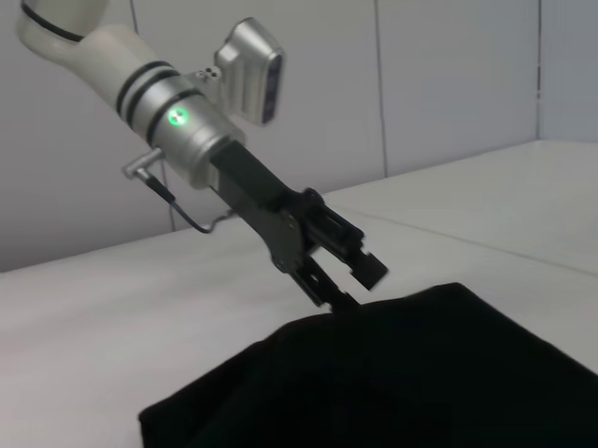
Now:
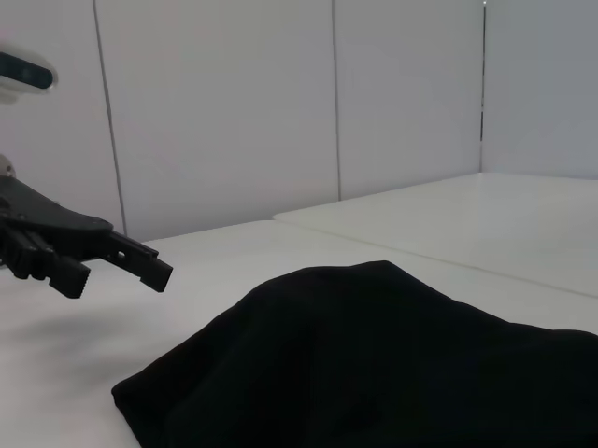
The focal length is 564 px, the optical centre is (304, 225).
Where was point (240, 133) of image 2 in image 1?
[281, 114]
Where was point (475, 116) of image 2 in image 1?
[532, 81]
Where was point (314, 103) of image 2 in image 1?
[357, 78]
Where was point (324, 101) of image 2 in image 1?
[368, 75]
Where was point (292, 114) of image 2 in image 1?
[335, 91]
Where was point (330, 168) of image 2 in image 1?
[375, 145]
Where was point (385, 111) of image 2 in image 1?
[433, 82]
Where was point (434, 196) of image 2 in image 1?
[485, 170]
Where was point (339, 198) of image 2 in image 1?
[386, 175]
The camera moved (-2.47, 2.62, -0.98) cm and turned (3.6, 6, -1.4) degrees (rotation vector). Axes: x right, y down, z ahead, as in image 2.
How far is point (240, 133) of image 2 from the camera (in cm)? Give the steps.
Match in image 1: (281, 114)
Lens distortion: small
Corrected for the turn = (281, 114) rotated by (-3.6, -6, 1.4) degrees = (224, 148)
Disparity in x = 224 - 240 = -16 px
Pixels from centre = 224 - 304 = -80 px
Depth = (focal length * move right - pixels from centre * move ahead) / disparity = (564 * (-2.47) - (-80) * (-0.98)) / (-16) = (-1393.08 - 78.4) / (-16) = -1471.48 / (-16) = 92.0 cm
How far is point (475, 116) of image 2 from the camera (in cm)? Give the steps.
Match in image 1: (532, 81)
Lens distortion: small
Corrected for the turn = (532, 81) rotated by (-3.6, -6, 1.4) degrees = (466, 127)
Disparity in y = 127 - 116 = 11 px
Pixels from centre = 127 - 225 = -98 px
Depth = (focal length * move down - pixels from centre * move ahead) / disparity = (564 * 2.62 - (-98) * (-0.98)) / 11 = (1477.68 - 96.04) / 11 = 1381.64 / 11 = 125.6 cm
